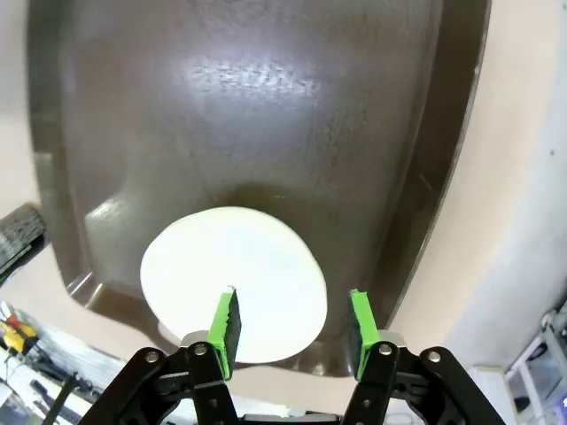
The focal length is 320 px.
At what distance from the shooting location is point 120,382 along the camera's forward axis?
0.080m

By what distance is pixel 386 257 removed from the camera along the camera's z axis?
20.1 centimetres

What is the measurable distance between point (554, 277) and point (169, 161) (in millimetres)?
1124

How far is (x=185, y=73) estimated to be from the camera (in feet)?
0.567

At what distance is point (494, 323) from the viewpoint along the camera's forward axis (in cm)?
87.8

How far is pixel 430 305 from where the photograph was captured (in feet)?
0.697

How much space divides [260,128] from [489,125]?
13.1 centimetres

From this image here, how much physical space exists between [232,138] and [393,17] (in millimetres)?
114

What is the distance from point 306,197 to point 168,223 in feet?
0.353

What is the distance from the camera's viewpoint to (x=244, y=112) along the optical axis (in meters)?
0.177

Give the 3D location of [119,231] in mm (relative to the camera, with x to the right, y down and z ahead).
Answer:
(-135, 8, 252)

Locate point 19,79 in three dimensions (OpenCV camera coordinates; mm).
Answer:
(-242, -134, 209)

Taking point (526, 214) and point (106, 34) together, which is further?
point (526, 214)

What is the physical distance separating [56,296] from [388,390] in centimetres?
42.9

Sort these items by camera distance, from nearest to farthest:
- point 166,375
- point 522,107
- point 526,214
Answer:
point 166,375
point 522,107
point 526,214

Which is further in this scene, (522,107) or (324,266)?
(324,266)

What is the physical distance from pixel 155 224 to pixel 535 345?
131.7cm

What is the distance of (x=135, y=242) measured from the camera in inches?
9.93

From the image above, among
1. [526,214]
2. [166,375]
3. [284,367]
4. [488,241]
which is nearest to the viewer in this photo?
[166,375]

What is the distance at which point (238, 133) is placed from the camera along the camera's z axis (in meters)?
0.184

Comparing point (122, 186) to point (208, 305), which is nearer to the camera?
point (208, 305)

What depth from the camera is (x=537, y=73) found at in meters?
0.122

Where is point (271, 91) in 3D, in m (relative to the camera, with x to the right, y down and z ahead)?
(-0.004, -0.072, 0.168)
